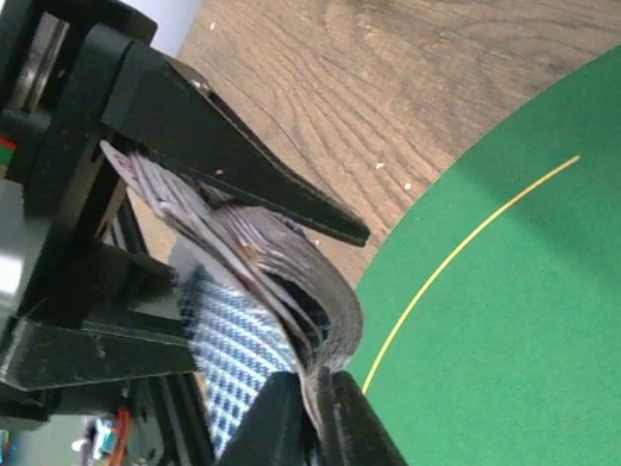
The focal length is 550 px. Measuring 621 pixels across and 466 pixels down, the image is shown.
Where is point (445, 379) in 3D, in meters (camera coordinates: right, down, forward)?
(0.060, 0.065, 0.246)

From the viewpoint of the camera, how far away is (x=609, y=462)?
190 mm

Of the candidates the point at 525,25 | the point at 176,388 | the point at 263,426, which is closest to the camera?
the point at 263,426

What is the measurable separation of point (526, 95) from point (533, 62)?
1.6 cm

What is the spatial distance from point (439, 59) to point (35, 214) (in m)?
0.229

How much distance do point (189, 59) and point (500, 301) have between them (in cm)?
42.7

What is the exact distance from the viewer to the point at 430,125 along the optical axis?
28.4 centimetres

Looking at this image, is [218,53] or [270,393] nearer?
[270,393]

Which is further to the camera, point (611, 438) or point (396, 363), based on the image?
point (396, 363)

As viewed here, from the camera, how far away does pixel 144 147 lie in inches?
4.93

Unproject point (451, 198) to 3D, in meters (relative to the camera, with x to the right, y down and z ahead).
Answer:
(0.067, -0.017, 0.262)

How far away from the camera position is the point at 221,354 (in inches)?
4.87

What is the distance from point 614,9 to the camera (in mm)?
219

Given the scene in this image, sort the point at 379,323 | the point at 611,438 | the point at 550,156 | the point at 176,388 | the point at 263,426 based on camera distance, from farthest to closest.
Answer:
the point at 176,388, the point at 379,323, the point at 550,156, the point at 611,438, the point at 263,426

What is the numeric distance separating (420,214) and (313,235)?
0.265 ft

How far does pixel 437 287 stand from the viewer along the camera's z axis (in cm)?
25.8

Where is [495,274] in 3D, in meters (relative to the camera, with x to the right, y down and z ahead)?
(0.080, 0.018, 0.236)

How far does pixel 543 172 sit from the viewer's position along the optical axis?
0.228 meters

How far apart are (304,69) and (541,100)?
191 mm

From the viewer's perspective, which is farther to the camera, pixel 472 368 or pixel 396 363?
pixel 396 363

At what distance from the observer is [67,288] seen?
144mm

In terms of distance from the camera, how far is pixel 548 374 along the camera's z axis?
21.1cm

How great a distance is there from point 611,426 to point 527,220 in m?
0.082
